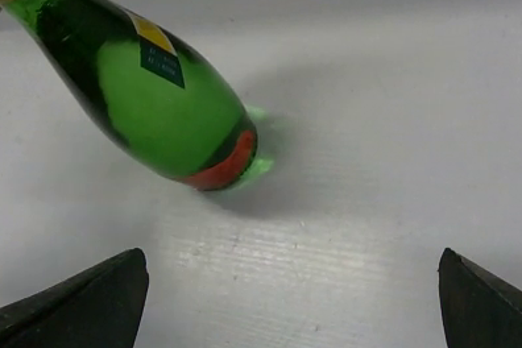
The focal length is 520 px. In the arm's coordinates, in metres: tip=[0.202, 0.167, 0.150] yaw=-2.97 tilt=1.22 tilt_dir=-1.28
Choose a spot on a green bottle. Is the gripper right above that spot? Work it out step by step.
Green bottle: pixel (144, 85)
Spot straight below the gripper: (386, 317)
Error right in the picture ≈ -0.084 m
Error up in the picture ≈ 0.094 m
Picture right, in the arm's axes = (cos(yaw), sin(yaw)) = (cos(-2.97), sin(-2.97)) = (-0.985, -0.171)
Picture up, in the arm's axes = (-sin(yaw), cos(yaw)) = (0.171, -0.985)
Move = error right × picture right + error up × picture up = -0.084 × (-0.985, -0.171) + 0.094 × (0.171, -0.985) = (0.099, -0.078) m
Target = tip + move = (0.202, 0.167) + (0.099, -0.078) = (0.301, 0.089) m
Distance to move = √(0.099² + (-0.078)²) = 0.126 m
Lined up (within 0.02 m)? 0.126 ≥ 0.02, so no
